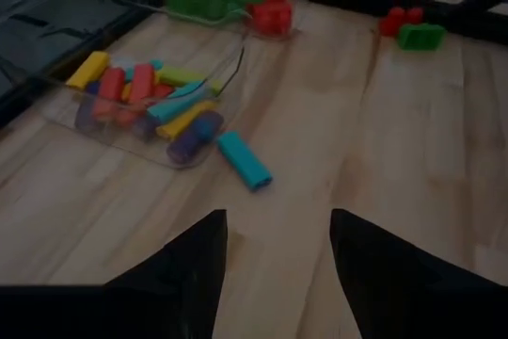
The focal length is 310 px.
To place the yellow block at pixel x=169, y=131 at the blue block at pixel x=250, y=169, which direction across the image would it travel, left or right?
right

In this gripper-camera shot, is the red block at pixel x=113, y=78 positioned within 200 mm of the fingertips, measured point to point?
no

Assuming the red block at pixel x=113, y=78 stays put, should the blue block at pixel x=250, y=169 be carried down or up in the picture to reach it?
up

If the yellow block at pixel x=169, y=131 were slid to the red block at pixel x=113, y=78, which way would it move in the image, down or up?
up

